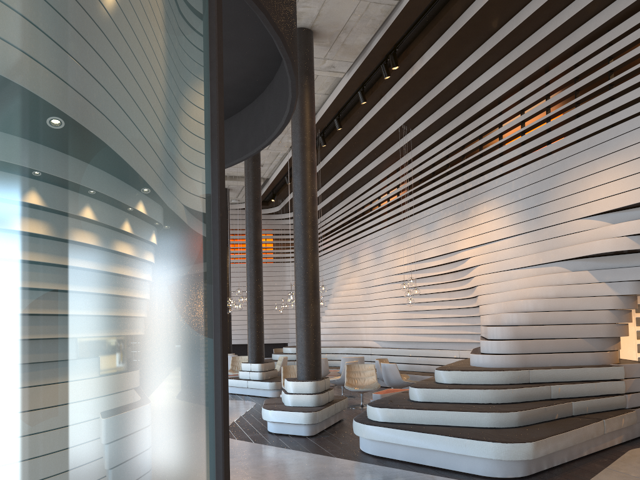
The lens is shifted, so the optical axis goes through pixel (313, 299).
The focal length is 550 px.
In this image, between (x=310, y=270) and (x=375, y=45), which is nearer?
(x=310, y=270)

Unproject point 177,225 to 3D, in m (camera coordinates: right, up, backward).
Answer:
(-0.31, 0.17, -1.25)

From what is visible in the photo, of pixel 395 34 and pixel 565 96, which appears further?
pixel 395 34

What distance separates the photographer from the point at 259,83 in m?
2.78

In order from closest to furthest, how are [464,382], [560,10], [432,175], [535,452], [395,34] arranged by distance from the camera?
[535,452] < [464,382] < [560,10] < [395,34] < [432,175]

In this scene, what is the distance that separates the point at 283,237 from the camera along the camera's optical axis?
68.6 feet

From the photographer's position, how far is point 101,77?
1.11 metres

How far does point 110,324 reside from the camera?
43.5 inches

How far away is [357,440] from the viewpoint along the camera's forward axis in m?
7.20

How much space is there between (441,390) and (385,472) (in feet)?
4.53

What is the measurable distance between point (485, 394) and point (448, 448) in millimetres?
1107

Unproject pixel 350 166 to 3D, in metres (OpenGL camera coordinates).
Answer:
(0.96, 3.48, -14.39)

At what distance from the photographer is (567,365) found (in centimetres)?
705

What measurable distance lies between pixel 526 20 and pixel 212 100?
7.66m

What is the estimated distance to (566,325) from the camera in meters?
7.17

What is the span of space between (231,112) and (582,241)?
5.99 m

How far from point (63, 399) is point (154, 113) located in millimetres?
635

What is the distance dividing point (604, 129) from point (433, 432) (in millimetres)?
4636

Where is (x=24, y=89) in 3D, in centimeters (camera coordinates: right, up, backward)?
(-53, 38, -101)

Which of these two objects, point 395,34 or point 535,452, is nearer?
point 535,452

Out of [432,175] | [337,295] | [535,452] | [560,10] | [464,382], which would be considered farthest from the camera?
[337,295]

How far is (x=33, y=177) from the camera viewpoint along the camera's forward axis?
1008 millimetres

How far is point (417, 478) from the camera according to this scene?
533 cm
